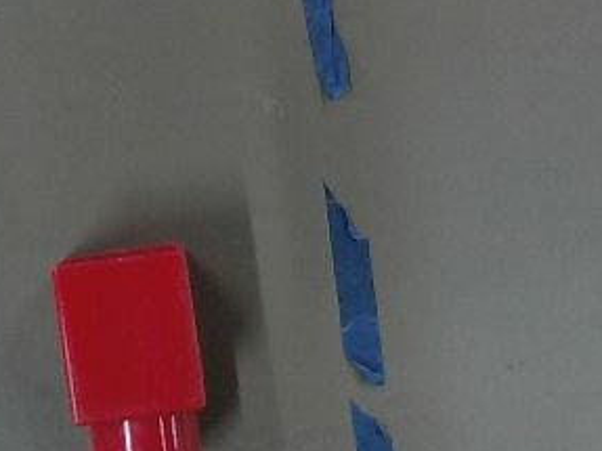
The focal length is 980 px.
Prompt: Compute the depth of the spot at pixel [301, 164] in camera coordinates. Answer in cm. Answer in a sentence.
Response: From the lens, the spot at pixel [301, 164] is about 26 centimeters away.

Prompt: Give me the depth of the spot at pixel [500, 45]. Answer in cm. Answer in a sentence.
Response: From the viewpoint of this photo, the spot at pixel [500, 45] is 27 centimeters away.

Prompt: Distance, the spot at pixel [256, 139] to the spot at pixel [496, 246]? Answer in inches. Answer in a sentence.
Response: The actual distance between the spot at pixel [256, 139] and the spot at pixel [496, 246] is close to 3 inches.

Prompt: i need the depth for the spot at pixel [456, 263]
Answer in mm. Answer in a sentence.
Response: The spot at pixel [456, 263] lies at roughly 266 millimeters from the camera.

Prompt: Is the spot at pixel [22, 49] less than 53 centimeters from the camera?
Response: Yes.

